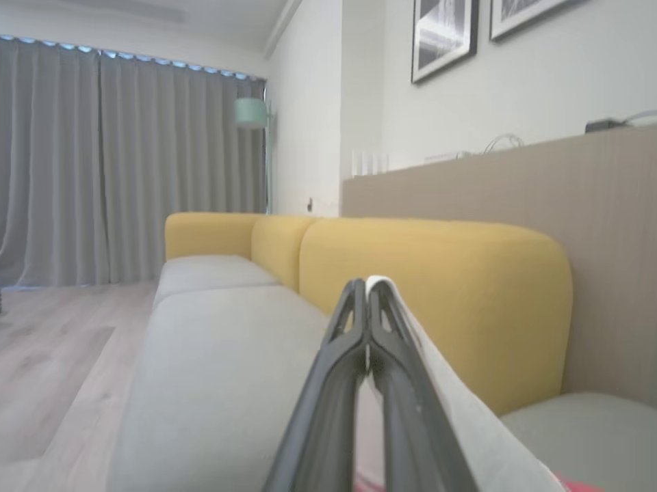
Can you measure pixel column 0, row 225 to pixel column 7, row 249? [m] 0.21 m.
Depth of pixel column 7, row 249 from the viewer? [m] 2.99 m.
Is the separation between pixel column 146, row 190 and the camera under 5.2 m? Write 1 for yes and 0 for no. 1
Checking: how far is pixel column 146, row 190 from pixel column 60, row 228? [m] 0.77 m.
